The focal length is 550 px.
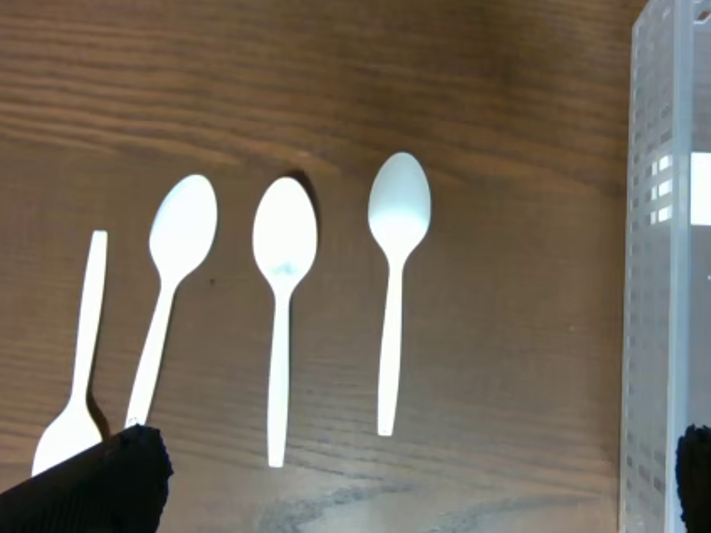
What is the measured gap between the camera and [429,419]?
32.0 cm

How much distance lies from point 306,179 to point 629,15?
0.230 meters

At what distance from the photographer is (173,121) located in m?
0.348

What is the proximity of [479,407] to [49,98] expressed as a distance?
32.4cm

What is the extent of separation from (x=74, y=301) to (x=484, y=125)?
269 mm

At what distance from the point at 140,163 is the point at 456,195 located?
19.4 centimetres

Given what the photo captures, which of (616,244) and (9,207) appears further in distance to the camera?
(9,207)

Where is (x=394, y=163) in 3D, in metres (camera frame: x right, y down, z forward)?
(0.024, -0.062, 0.332)

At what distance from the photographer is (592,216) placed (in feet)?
1.050

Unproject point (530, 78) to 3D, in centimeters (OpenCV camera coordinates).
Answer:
(10.9, -11.8, 33.0)

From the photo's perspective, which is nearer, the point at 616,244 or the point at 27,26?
the point at 616,244

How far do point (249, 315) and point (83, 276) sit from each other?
4.05 inches

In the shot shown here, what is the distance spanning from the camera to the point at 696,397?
0.304 m

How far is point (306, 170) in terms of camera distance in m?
0.338

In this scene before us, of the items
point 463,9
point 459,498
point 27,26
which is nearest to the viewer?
point 459,498

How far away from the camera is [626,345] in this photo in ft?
1.014

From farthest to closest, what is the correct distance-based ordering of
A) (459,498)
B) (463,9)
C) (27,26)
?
(27,26)
(463,9)
(459,498)

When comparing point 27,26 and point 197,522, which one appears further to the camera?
point 27,26

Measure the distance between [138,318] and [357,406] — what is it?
14.0 cm

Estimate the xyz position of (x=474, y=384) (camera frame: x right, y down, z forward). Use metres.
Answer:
(0.071, 0.070, 0.319)

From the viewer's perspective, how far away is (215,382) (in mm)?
333

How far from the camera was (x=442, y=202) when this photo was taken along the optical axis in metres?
0.329

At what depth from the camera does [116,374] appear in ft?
1.111
